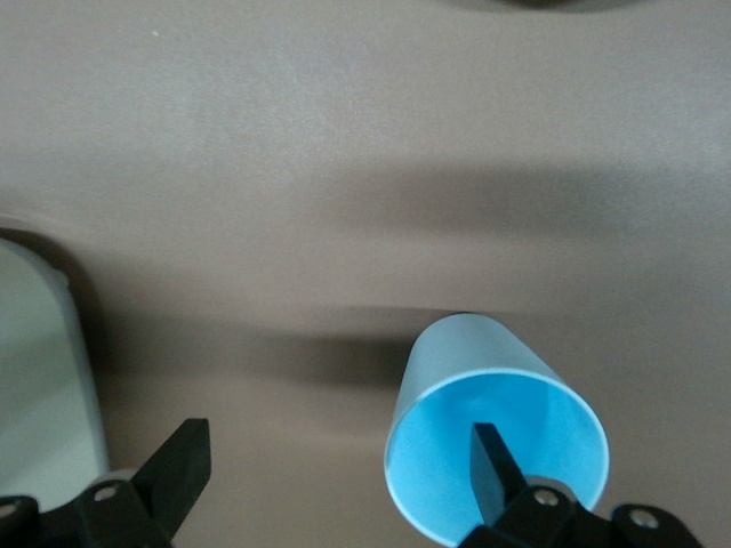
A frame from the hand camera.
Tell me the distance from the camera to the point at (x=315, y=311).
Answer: 23.2 centimeters.
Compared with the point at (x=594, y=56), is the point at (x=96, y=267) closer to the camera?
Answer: No.
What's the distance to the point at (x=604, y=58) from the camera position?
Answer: 19.0 centimeters.
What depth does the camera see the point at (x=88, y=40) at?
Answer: 20.3 centimeters.
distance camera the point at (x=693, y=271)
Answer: 21.2 centimeters.
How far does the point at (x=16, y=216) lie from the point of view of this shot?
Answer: 22.9 centimeters.
